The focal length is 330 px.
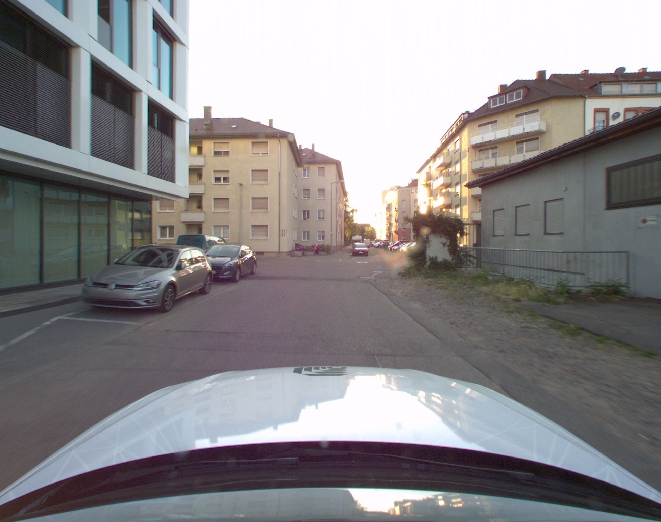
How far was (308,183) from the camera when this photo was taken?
48463 millimetres

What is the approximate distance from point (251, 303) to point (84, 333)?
372cm

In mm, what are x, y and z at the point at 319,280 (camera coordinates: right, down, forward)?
(-541, 802, 13909)

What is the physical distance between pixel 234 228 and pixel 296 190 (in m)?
13.2

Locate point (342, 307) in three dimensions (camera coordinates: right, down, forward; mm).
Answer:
(254, 1126, 8218)

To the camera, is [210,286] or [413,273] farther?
[413,273]

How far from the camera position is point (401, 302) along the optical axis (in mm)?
9032

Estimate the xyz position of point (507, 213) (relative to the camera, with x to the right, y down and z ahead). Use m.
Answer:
(6.58, -1.78, 12.52)

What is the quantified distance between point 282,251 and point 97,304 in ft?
85.1

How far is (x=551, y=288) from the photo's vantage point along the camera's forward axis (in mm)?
7854

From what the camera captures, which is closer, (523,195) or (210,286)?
(210,286)

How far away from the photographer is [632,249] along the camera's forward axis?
776cm

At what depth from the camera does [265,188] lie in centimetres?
3200

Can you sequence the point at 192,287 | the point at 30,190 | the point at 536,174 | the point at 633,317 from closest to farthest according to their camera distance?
the point at 633,317 → the point at 192,287 → the point at 536,174 → the point at 30,190

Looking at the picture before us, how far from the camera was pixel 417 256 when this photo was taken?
14711mm

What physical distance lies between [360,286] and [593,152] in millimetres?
7765

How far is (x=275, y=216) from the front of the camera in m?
32.2

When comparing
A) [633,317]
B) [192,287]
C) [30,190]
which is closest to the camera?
[633,317]

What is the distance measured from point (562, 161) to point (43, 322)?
13.3 metres

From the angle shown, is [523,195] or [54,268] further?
[54,268]

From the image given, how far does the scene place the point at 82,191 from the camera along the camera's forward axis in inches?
418

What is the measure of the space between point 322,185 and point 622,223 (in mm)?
42449

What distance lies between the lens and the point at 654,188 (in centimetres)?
721
